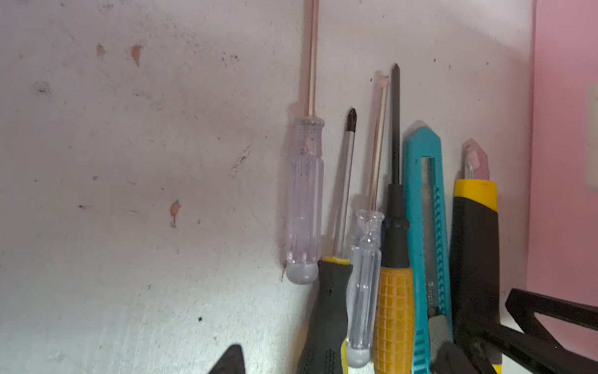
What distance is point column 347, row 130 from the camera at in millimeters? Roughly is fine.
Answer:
179
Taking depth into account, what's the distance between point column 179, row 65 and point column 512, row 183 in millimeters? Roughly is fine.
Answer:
226
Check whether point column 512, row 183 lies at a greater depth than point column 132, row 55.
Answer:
yes
